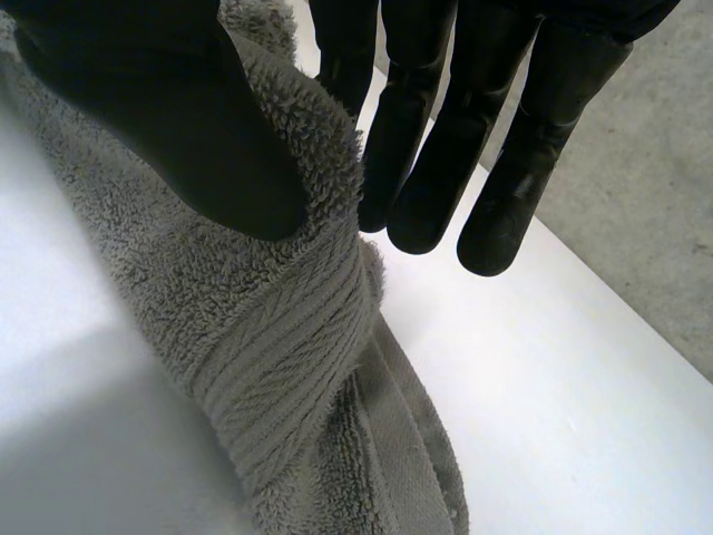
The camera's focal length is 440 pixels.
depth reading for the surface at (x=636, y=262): 568 mm
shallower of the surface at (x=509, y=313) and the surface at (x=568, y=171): the surface at (x=509, y=313)
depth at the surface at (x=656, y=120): 519 mm
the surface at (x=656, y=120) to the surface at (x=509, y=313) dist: 307 mm
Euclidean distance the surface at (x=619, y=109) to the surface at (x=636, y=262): 195 mm
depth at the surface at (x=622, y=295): 585 mm
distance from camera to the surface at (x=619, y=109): 536 mm
